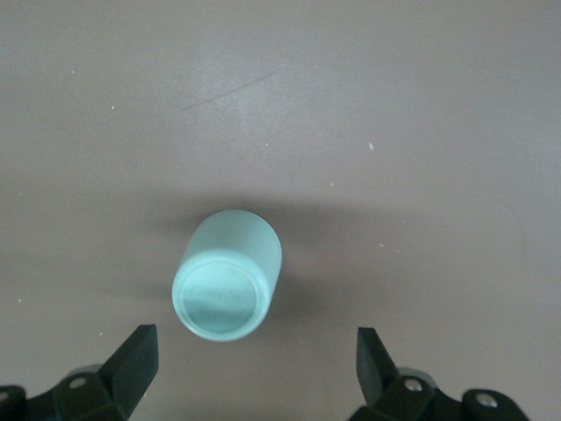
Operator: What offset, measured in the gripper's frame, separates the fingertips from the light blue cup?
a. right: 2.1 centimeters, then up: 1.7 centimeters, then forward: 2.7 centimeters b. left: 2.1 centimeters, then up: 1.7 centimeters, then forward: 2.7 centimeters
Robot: b
